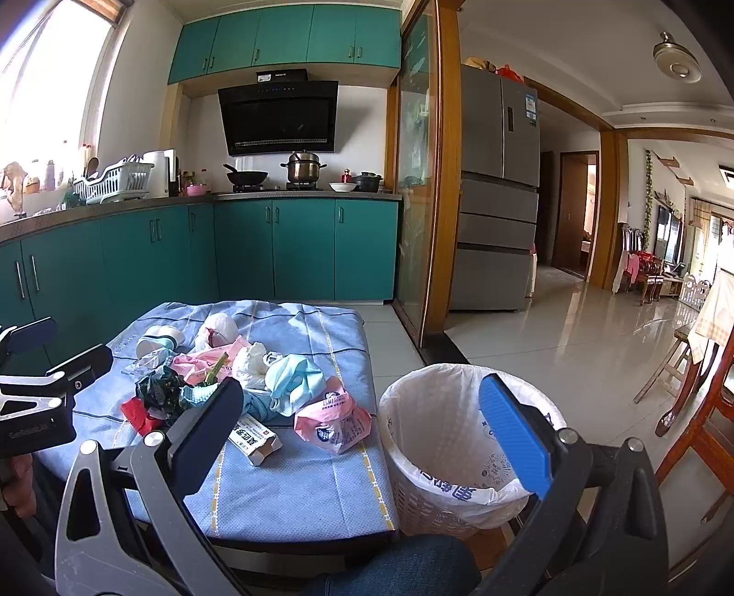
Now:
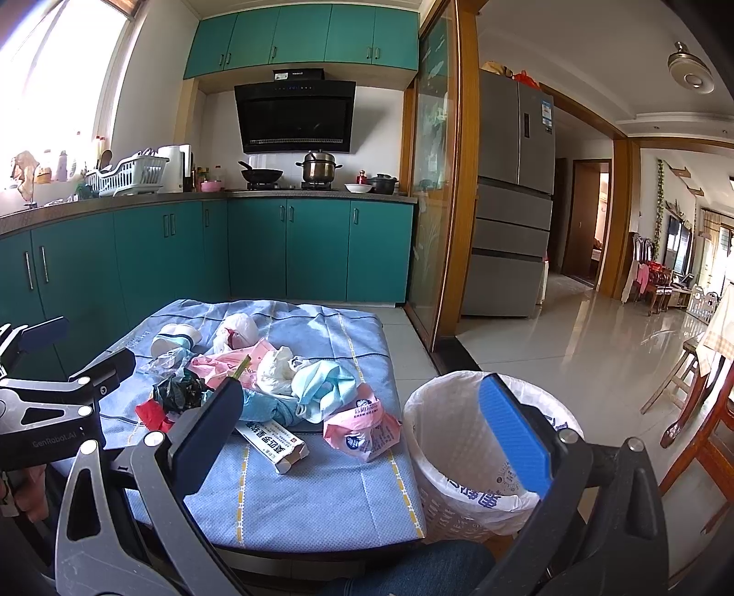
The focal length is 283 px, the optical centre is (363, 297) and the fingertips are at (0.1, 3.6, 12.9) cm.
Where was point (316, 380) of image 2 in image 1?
[285, 373]
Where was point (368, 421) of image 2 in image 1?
[336, 413]
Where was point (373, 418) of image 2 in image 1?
[341, 410]
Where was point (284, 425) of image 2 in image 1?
[258, 419]
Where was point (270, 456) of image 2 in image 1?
[243, 448]
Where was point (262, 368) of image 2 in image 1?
[236, 364]
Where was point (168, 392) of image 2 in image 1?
[148, 389]
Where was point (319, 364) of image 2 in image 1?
[288, 358]
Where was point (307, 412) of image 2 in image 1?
[280, 406]
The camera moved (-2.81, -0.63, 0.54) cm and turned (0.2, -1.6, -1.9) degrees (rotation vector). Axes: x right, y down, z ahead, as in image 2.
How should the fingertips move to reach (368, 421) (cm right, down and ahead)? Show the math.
In image 1: (336, 413)
Lens distortion: too large to triangulate
Depth ≈ 25.7 cm
Right of the camera ≈ 0.5 cm
Down from the camera ≈ 12.1 cm
Offset = (right, down, depth) - fingertips = (0.5, 12.1, 25.7) - (0.1, 3.6, 12.9) = (0.4, 8.5, 12.8) cm
If I closed now, would that point be between the fingertips? no
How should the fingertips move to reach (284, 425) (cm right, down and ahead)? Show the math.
In image 1: (258, 419)
Lens distortion: too large to triangulate
Depth ≈ 29.2 cm
Right of the camera ≈ -9.2 cm
Down from the camera ≈ 14.7 cm
Offset = (right, down, depth) - fingertips = (-9.2, 14.7, 29.2) - (0.1, 3.6, 12.9) = (-9.3, 11.1, 16.3) cm
If I closed now, would that point be between the fingertips? no
